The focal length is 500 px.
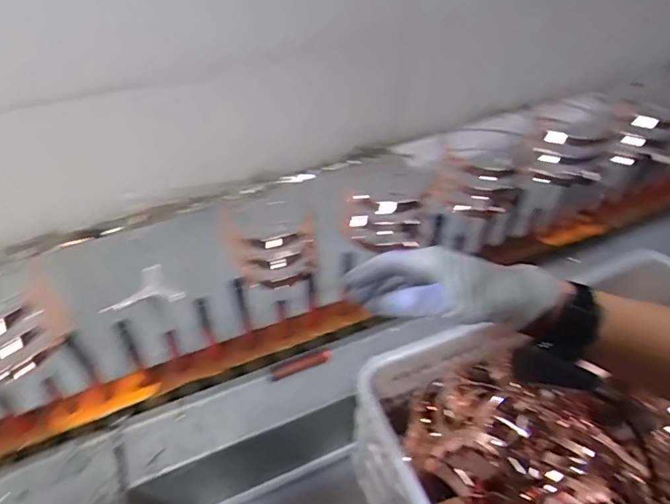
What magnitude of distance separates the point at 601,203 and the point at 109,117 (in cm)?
106.0

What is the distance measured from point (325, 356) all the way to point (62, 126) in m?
0.798

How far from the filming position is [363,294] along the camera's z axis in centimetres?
47.5

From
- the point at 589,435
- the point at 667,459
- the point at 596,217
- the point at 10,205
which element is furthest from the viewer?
the point at 10,205

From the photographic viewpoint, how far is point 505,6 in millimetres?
811

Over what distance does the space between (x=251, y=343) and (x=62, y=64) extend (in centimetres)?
71.5

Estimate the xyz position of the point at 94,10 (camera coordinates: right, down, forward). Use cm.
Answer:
(-45.7, -45.9, 94.3)

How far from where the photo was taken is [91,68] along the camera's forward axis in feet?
3.333

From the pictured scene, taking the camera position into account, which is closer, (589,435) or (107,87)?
(589,435)

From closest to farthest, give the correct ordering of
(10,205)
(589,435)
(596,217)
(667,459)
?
1. (589,435)
2. (667,459)
3. (596,217)
4. (10,205)

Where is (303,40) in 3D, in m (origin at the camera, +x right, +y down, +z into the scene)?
(-0.068, -0.460, 1.079)

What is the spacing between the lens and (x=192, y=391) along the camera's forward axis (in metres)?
0.741

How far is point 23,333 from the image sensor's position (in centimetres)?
50.4

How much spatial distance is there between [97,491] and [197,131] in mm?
739

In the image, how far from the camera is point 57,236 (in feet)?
2.991

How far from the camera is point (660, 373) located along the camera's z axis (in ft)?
1.383

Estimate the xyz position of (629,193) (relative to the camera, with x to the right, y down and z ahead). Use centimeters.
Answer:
(59.4, -11.8, 100.0)

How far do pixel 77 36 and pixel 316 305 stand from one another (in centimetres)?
73.7

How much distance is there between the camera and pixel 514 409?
0.629 metres

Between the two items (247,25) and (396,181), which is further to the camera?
(247,25)

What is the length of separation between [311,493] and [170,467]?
0.255m

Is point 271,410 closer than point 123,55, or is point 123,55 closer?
point 271,410

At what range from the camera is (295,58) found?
113.4cm
